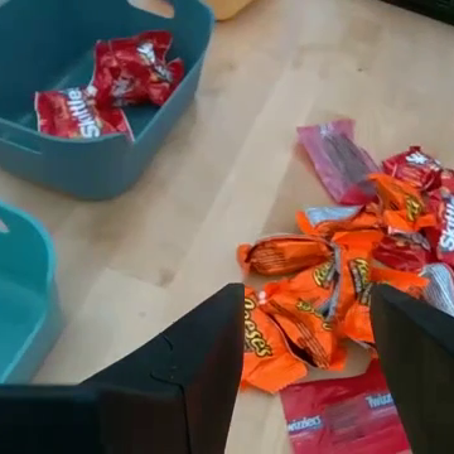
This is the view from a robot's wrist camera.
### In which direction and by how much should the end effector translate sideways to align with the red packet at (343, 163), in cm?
right by 5.0

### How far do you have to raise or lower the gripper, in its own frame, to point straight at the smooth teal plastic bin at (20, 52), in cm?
up by 8.1

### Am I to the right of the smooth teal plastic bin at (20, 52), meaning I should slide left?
Yep

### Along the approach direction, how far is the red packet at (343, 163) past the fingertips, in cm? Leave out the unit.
28.9

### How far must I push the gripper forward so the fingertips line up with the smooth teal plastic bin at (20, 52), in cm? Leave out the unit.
26.5

